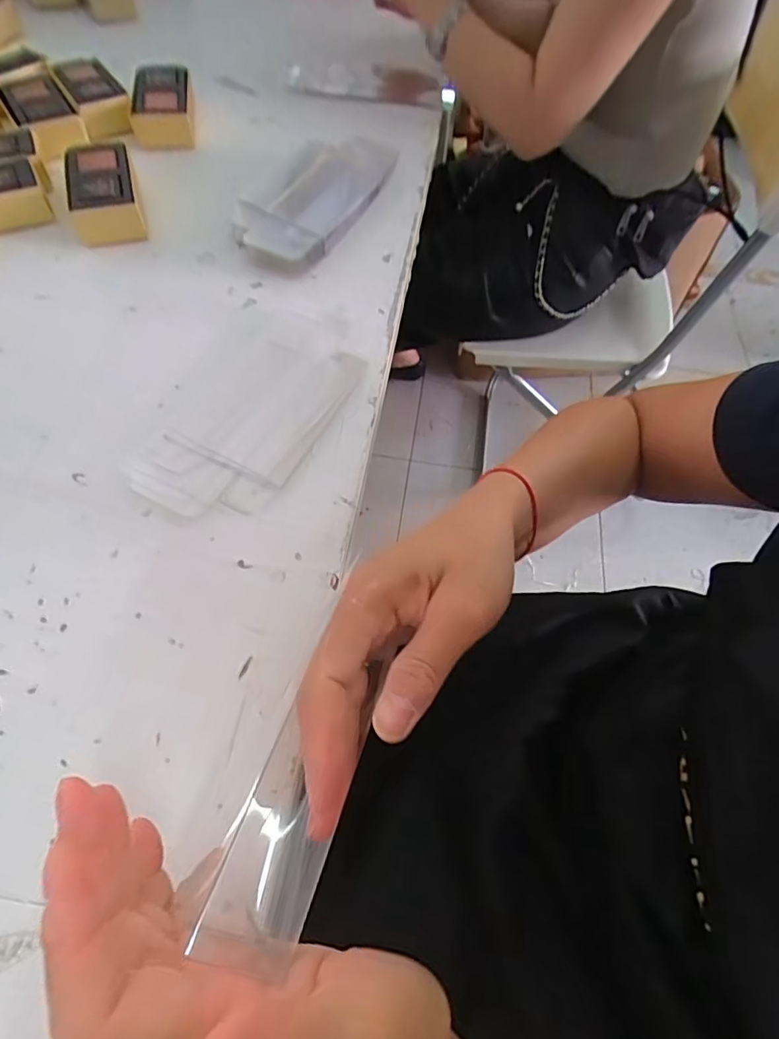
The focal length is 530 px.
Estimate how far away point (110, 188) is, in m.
0.464
